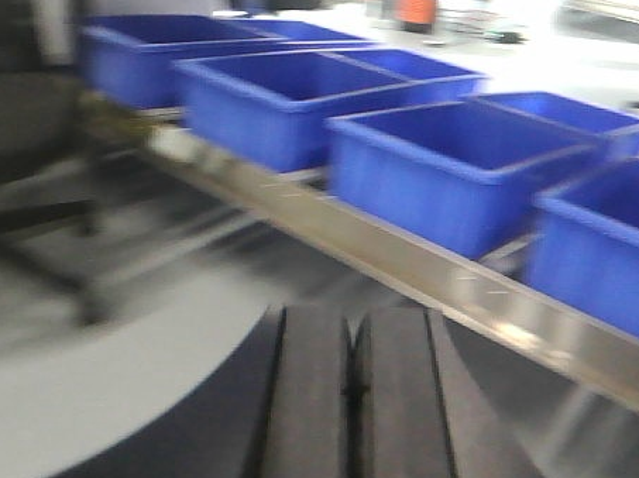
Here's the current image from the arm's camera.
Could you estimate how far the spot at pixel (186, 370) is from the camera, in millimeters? 1579mm
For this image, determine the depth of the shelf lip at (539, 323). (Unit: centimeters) 108.3cm
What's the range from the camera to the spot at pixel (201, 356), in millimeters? 1628mm
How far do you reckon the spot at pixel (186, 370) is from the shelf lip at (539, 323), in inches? 32.4in
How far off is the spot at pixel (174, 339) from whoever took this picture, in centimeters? 167.4cm
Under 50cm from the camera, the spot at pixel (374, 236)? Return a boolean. false
